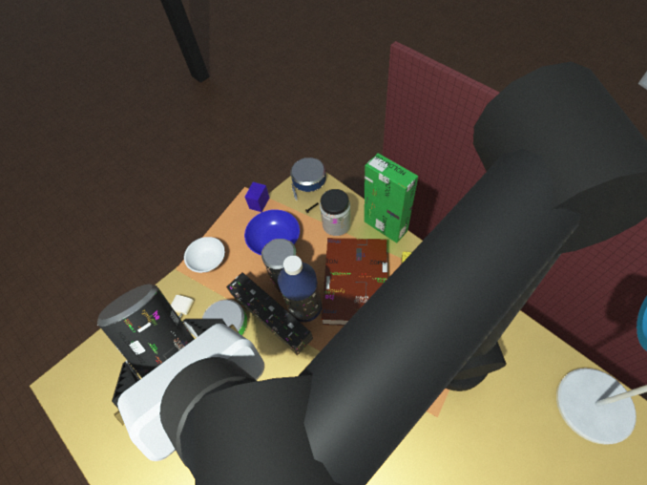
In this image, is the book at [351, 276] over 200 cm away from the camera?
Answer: No.
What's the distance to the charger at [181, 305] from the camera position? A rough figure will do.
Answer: ~83 cm.
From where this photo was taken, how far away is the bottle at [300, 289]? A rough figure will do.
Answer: ~69 cm.
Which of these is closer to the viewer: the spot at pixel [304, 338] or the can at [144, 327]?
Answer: The can at [144, 327].
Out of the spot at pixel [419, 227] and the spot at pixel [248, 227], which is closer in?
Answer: The spot at pixel [248, 227].
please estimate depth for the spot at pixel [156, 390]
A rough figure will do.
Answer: ~31 cm.
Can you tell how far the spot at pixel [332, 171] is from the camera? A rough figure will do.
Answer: ~185 cm.
